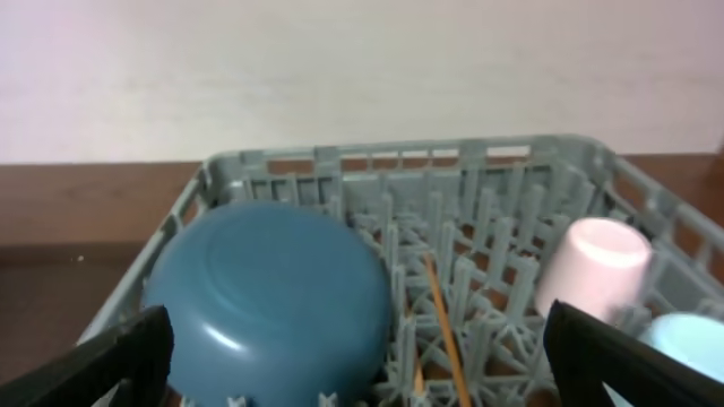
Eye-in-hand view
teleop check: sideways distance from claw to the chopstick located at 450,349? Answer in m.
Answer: 0.076 m right.
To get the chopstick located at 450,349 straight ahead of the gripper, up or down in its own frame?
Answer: Down.
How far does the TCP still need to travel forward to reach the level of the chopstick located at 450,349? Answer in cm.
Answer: 15.6 cm.
